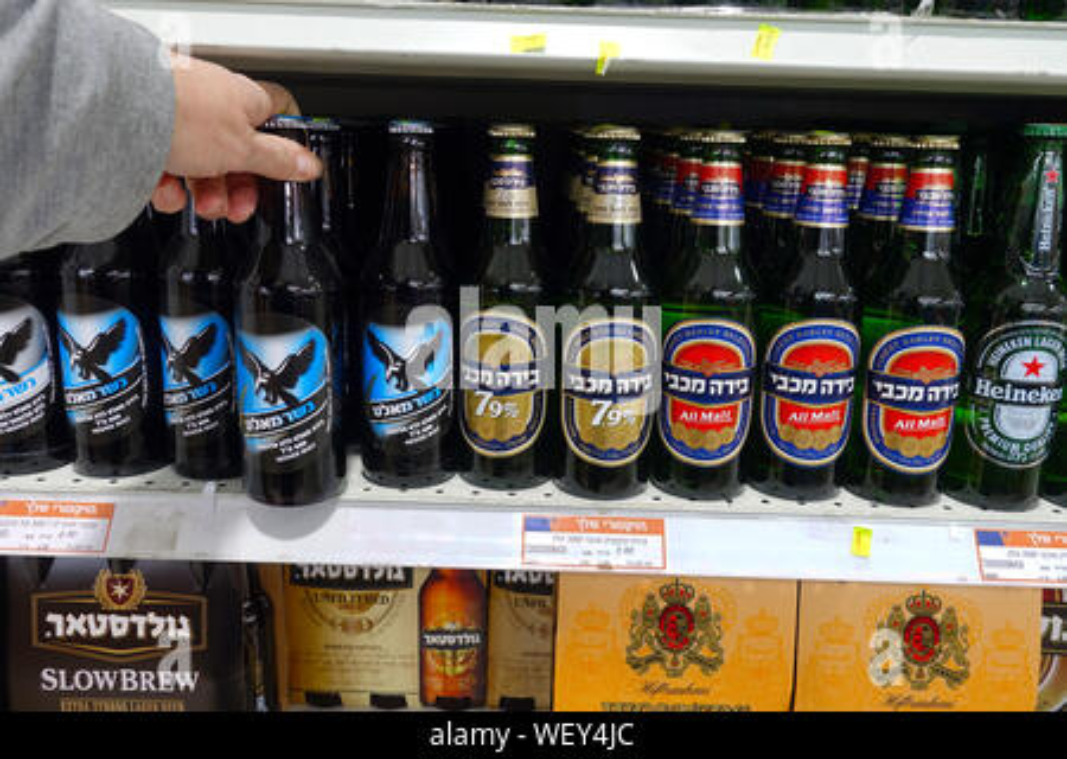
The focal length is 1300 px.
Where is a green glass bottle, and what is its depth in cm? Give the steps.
Pixel: (710, 335)
Edges: (695, 496), (719, 131)
Apparent size = √((719 - 695)² + (496 - 131)²) = 366 px
Physical size ≈ 22.6 cm
Depth = focal length · physical size / apparent size = 1300 · 22.6 / 366 = 80.3 cm
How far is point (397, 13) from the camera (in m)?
0.709
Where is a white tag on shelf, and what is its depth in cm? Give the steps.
Pixel: (593, 541)
Edges: (522, 541), (665, 544)
Apparent size = √((665 - 522)² + (544 - 541)²) = 143 px
Physical size ≈ 8.5 cm
Depth = focal length · physical size / apparent size = 1300 · 8.5 / 143 = 77.3 cm
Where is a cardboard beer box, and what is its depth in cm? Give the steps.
Pixel: (674, 643)
Edges: (556, 643), (793, 643)
Apparent size = 793 - 556 = 237 px
Physical size ≈ 16.7 cm
Depth = focal length · physical size / apparent size = 1300 · 16.7 / 237 = 91.6 cm
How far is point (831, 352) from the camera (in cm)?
79.4
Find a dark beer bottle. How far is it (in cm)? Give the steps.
Pixel: (292, 349)
Edges: (288, 117), (292, 501)
Apparent size = √((292 - 288)² + (501 - 117)²) = 384 px
Physical size ≈ 22.8 cm
Depth = focal length · physical size / apparent size = 1300 · 22.8 / 384 = 77.2 cm
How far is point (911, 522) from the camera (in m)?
0.785
